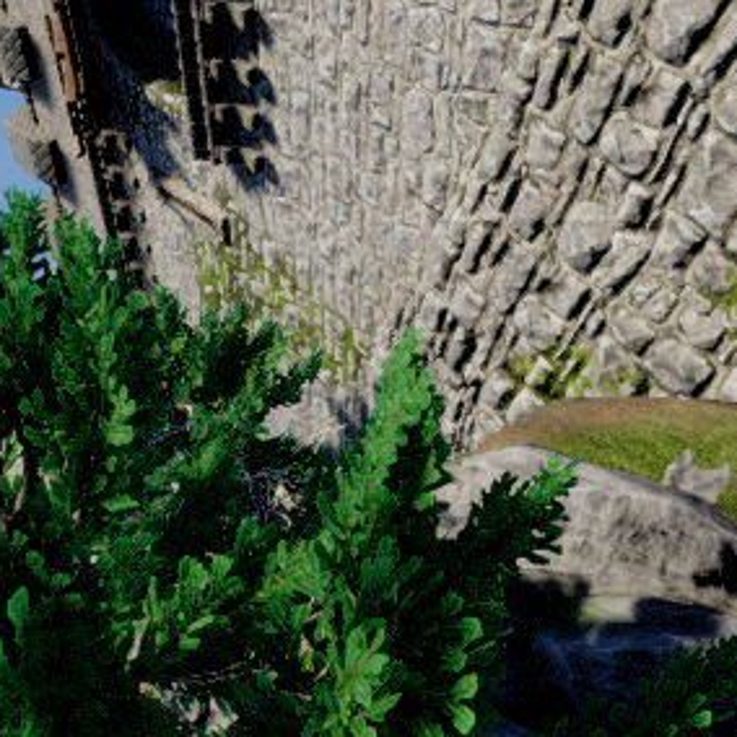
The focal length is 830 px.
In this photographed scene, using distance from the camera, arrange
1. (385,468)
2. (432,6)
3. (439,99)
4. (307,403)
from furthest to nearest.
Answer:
(307,403) > (439,99) > (432,6) > (385,468)

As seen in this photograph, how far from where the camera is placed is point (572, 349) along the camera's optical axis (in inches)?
423

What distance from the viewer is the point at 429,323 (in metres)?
12.7

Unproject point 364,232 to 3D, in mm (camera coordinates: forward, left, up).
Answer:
(13372, 109, 2240)

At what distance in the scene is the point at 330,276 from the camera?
48.5ft

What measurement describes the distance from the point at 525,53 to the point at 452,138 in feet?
6.02

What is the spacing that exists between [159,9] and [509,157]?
8.74m

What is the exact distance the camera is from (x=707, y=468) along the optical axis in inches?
311

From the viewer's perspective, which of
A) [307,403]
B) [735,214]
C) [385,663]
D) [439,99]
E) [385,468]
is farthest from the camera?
[307,403]

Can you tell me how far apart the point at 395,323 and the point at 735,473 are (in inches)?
258

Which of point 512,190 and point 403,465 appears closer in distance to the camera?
point 403,465

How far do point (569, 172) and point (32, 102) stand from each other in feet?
47.0

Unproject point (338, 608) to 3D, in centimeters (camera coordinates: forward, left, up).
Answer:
(305, 13, -81)

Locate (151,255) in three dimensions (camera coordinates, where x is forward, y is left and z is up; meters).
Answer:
(19.67, 5.35, 2.79)

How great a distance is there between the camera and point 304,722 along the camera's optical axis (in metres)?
3.03

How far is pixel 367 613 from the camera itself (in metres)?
2.95

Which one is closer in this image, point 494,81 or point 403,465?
point 403,465

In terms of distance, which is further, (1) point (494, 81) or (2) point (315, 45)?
(2) point (315, 45)

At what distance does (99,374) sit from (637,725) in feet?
8.44

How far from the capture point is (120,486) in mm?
3720

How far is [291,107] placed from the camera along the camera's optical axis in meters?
12.7

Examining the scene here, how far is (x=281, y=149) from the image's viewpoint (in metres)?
13.6

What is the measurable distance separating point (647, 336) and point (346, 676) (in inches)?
297
